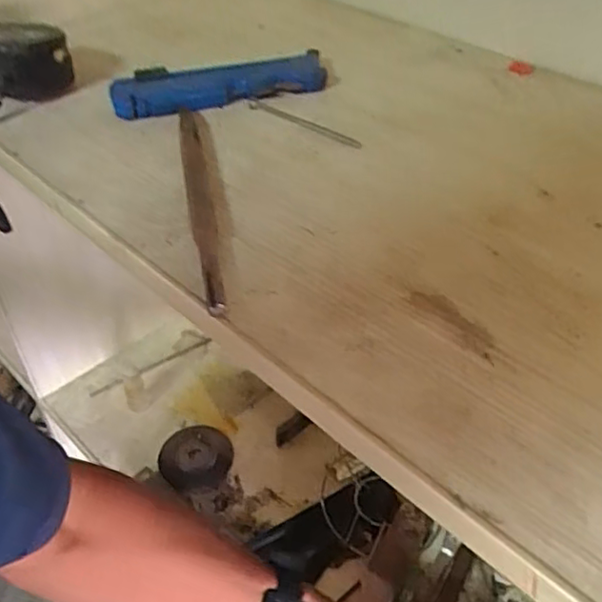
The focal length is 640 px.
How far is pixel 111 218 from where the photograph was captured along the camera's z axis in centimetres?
38.4

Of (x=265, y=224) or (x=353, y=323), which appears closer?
(x=353, y=323)

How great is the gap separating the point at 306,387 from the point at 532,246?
6.67 inches

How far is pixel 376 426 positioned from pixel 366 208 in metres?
0.170

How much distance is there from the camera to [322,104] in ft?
1.652

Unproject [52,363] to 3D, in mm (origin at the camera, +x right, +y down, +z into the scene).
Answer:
(-342, 86, 877)

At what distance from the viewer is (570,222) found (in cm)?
38.7

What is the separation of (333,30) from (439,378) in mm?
506

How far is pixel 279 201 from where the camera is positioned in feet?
1.321

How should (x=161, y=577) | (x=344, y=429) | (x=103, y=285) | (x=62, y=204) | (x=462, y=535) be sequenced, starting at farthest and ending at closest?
(x=103, y=285)
(x=161, y=577)
(x=62, y=204)
(x=344, y=429)
(x=462, y=535)

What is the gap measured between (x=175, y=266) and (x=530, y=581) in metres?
0.228

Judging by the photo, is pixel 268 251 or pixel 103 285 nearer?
pixel 268 251

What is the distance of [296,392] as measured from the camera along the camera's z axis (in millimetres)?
291

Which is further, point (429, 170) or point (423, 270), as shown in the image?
point (429, 170)

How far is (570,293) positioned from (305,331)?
14.5cm

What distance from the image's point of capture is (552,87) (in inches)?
21.02

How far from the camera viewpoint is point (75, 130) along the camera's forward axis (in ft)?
1.511

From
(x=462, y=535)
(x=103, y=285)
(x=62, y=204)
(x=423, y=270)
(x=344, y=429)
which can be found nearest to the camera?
(x=462, y=535)

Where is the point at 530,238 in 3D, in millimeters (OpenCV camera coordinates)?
(134, -36, 371)

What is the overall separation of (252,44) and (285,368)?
0.438m

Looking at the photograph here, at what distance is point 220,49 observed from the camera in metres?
0.630

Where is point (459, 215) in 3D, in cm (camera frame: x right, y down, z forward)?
(9.7, -5.2, 38.9)

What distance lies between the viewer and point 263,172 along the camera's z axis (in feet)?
1.402
